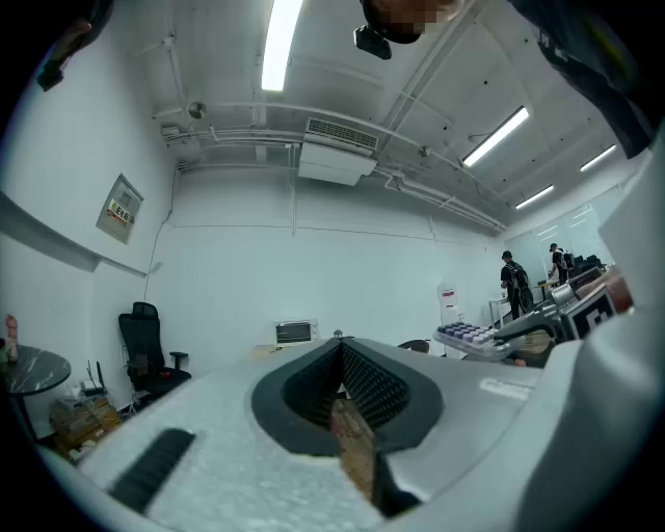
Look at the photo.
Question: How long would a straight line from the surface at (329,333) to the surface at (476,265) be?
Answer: That's roughly 3.70 m.

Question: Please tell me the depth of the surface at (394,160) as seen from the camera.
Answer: I'd say 2.04 m.

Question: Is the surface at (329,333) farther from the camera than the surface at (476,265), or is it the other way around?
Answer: The surface at (476,265), I'd say.

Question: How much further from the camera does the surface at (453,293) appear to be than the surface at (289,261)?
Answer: The surface at (453,293) is 0.36 m farther back.

